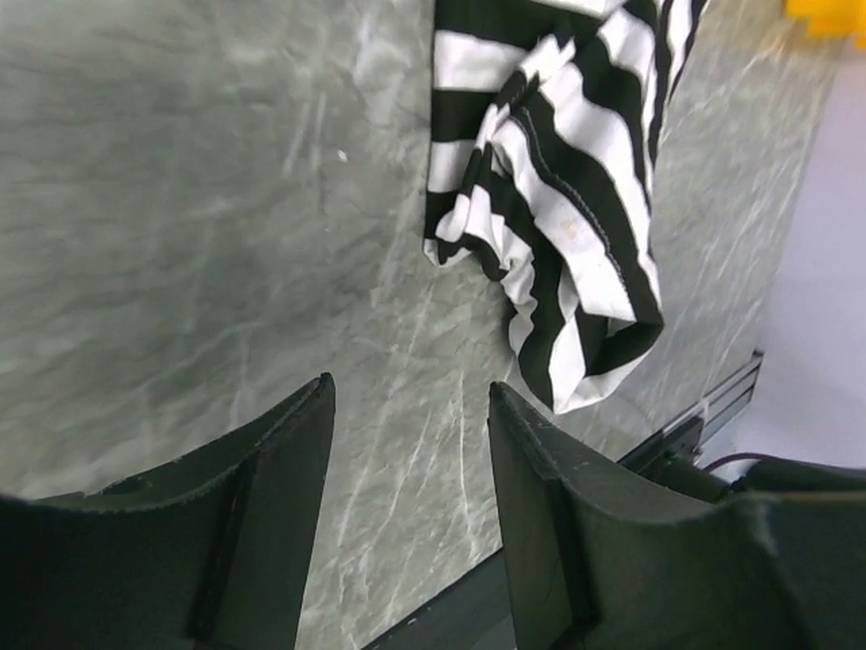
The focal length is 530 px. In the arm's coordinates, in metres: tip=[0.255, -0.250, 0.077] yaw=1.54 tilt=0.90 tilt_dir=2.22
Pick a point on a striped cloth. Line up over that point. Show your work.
Striped cloth: at (551, 88)
Spot straight below the gripper: (291, 330)
Offset right in the image: about 0.108 m
Offset up in the image: about 0.085 m
Image right, in the arm's axes = (cos(yaw), sin(yaw)) = (cos(1.54), sin(1.54)) = (0.031, 1.000)
Image up, in the arm's axes = (-sin(yaw), cos(yaw)) = (-1.000, 0.031)
Move = offset right * image right + offset up * image up = 0.108 * (0.031, 1.000) + 0.085 * (-1.000, 0.031) = (-0.082, 0.111) m
Target = tip + move = (0.255, -0.250) + (-0.082, 0.111) = (0.173, -0.139) m
Distance to move = sqrt((-0.082)^2 + 0.111^2) = 0.138 m
Lined up to begin with (within 0.02 m)? 0.138 >= 0.02, so no
